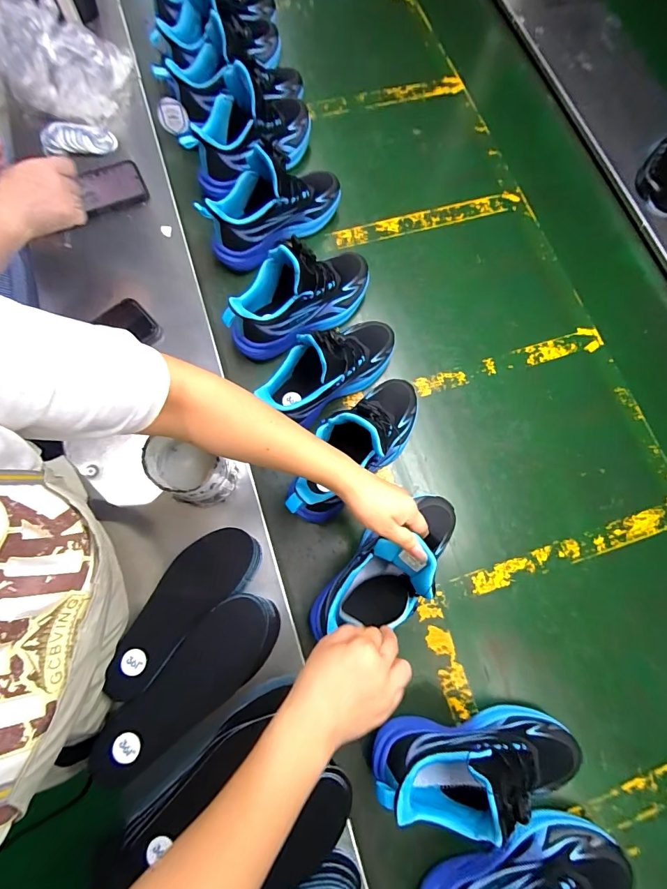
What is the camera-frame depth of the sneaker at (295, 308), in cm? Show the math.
Edges: (226, 325), (364, 258)
Actual span parallel to the image plane ≈ 22.6 cm
Span in the image = √((364 − 226)² + (325 − 258)²) = 153 px
Focal length ≈ 390 px
Depth = focal length × actual span ÷ span in the image = 390 × 22.6 ÷ 153 = 57.6 cm
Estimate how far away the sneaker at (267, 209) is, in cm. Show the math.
Edges: (227, 269), (332, 173)
Actual span parallel to the image plane ≈ 22.3 cm
Span in the image = √((332 − 227)² + (269 − 173)²) = 142 px
Depth = focal length × actual span ÷ span in the image = 390 × 22.3 ÷ 142 = 61.2 cm
